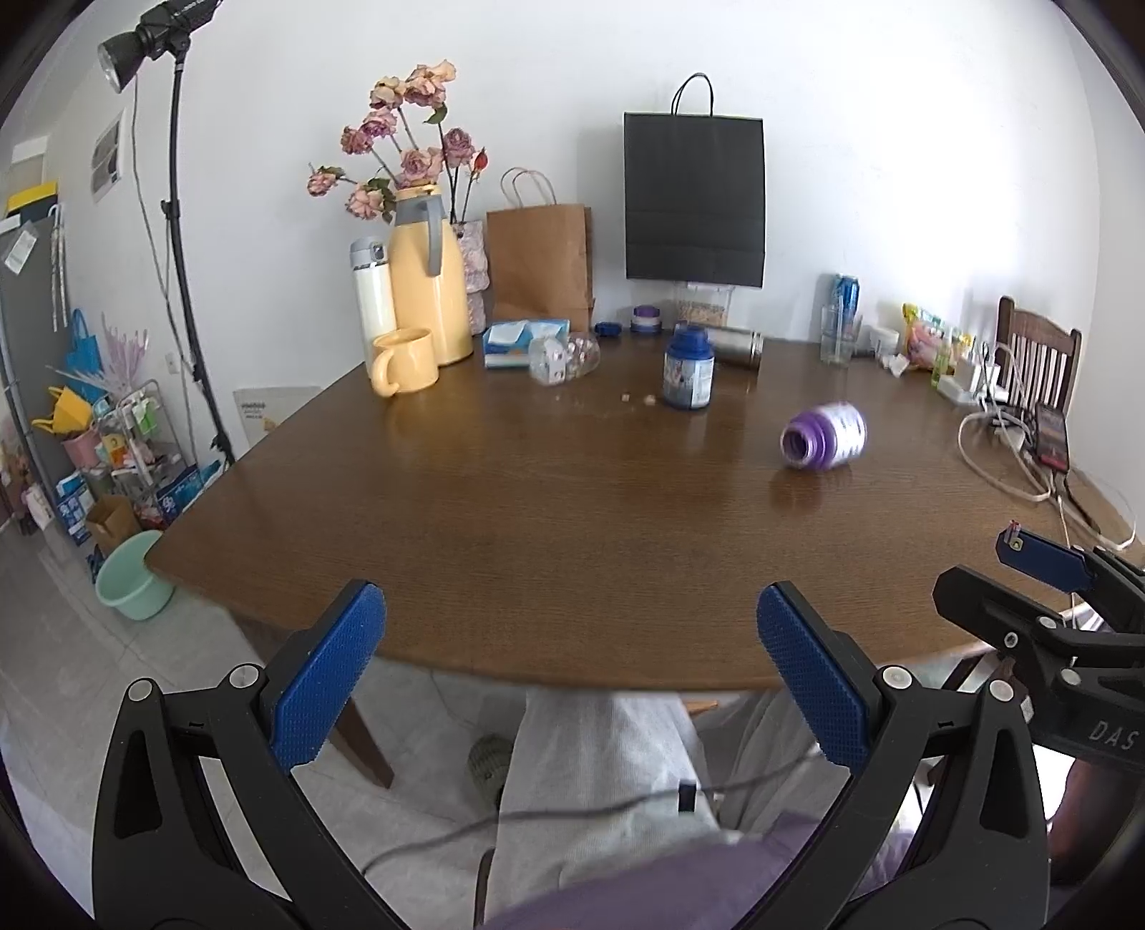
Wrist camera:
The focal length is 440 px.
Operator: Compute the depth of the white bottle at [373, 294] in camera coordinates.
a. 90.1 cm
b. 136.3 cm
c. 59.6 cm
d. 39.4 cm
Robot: c
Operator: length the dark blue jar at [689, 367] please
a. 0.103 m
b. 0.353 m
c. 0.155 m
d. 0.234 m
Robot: a
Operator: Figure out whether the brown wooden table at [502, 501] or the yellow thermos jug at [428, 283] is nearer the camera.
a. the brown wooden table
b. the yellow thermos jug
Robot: a
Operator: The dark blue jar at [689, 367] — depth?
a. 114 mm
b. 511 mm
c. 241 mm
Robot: b
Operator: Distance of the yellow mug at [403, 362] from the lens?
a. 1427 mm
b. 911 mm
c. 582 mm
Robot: c
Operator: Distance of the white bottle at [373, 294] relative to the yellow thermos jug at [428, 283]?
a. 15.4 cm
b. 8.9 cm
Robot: b
